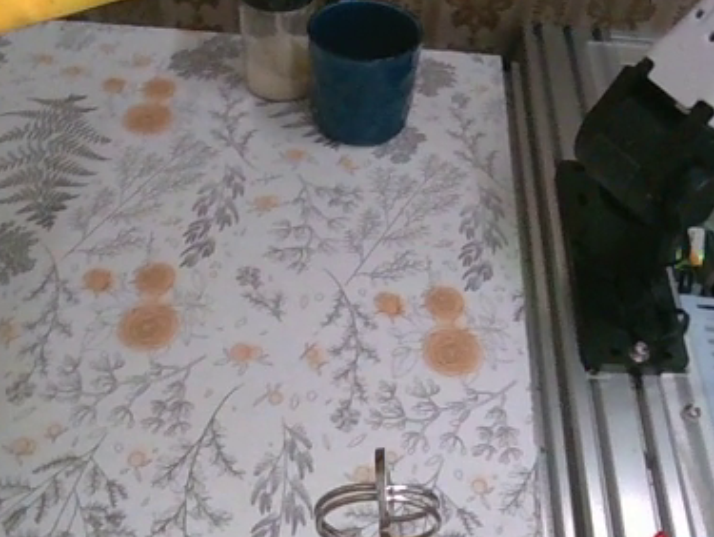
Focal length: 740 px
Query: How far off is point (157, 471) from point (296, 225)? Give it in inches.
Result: It's about 8.4 inches.
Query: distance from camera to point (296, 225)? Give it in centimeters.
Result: Its depth is about 56.2 centimeters.
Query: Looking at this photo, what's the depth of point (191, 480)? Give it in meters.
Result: Looks like 0.426 meters.
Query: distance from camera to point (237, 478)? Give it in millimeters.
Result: 428 millimeters.
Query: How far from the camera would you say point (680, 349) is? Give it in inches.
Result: Close to 19.4 inches.
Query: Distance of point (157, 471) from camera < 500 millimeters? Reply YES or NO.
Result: YES.
